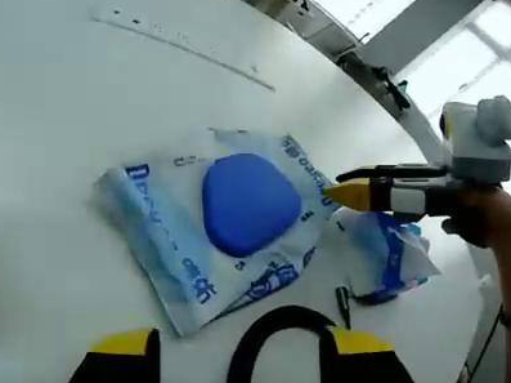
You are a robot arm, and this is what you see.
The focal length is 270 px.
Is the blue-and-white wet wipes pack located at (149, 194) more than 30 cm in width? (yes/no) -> No.
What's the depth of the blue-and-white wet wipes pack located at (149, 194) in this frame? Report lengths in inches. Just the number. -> 7
